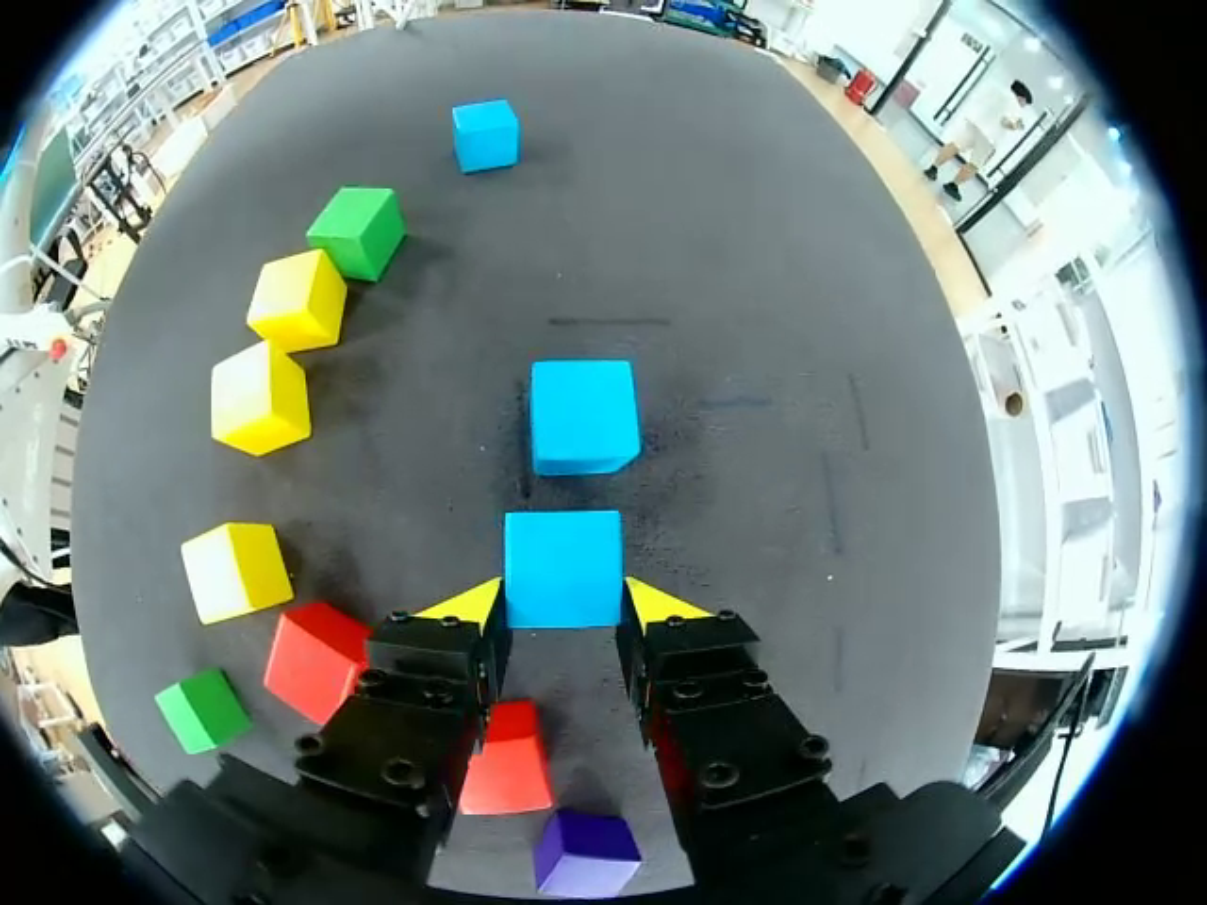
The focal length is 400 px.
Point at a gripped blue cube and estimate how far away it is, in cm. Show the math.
Pixel: (562, 557)
Edges: (504, 569), (621, 569)
Apparent size = 621 - 504 = 117 px
True size ~ 2.9 cm
Depth = focal length * true size / apparent size = 400 * 2.9 / 117 = 9.9 cm
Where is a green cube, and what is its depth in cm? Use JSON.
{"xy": [359, 227], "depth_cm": 12.3}
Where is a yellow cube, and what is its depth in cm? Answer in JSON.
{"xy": [257, 387], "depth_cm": 10.2}
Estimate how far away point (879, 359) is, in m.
0.173
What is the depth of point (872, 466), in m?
0.156
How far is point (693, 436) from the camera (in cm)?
14.7
